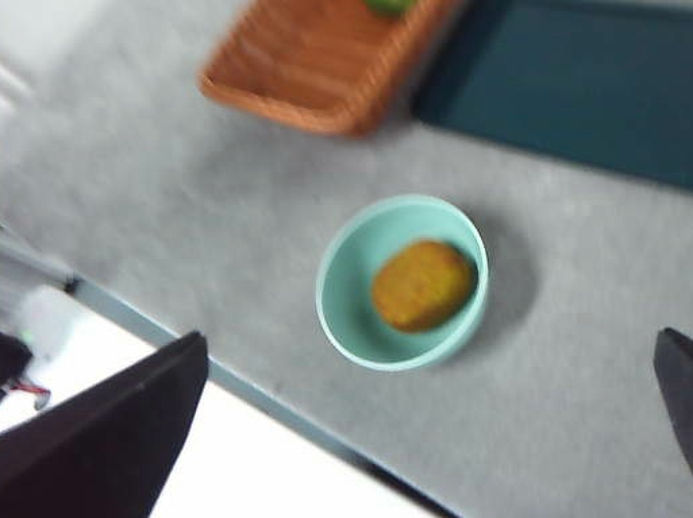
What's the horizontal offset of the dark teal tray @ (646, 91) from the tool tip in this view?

Around 16.3 centimeters to the right.

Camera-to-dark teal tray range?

Around 46.2 centimeters.

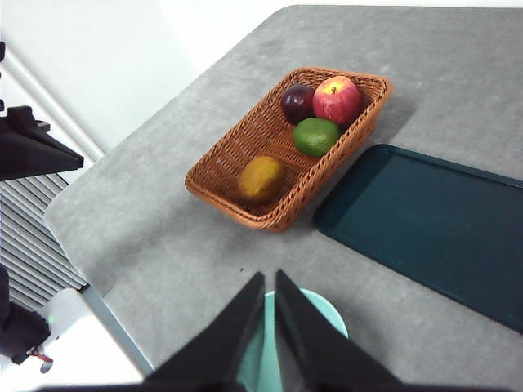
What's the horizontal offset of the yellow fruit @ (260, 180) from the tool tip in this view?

Around 1.1 centimeters to the left.

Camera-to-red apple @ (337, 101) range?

Around 50.9 centimeters.

